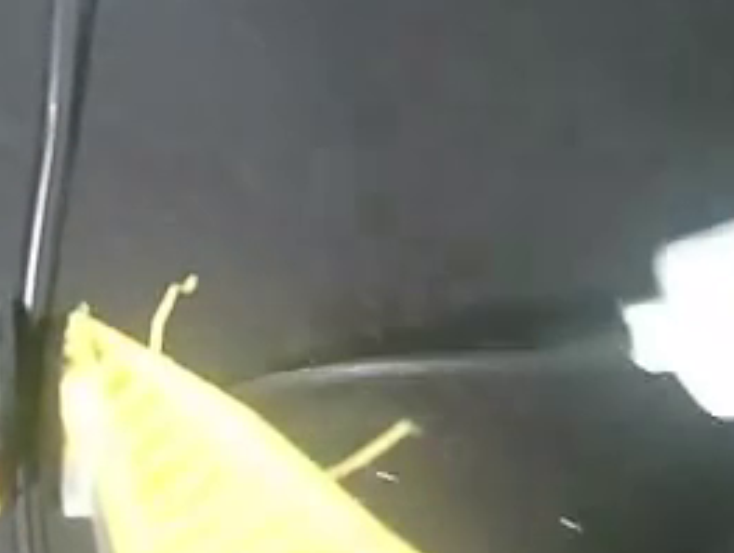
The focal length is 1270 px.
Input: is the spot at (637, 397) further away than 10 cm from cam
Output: yes
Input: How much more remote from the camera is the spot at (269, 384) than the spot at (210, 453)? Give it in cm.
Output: around 11.9 cm
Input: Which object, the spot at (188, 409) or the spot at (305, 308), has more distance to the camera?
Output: the spot at (305, 308)
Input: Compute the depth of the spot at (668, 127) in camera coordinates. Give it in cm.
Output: around 22.3 cm
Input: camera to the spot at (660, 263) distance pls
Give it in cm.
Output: around 23.4 cm
